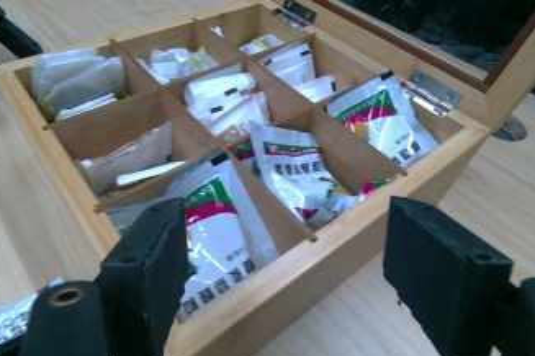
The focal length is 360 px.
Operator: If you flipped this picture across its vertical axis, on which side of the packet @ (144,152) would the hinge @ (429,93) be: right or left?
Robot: left
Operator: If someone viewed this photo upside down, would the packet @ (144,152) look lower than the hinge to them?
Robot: no
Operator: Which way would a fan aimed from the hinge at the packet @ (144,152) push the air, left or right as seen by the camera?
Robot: left
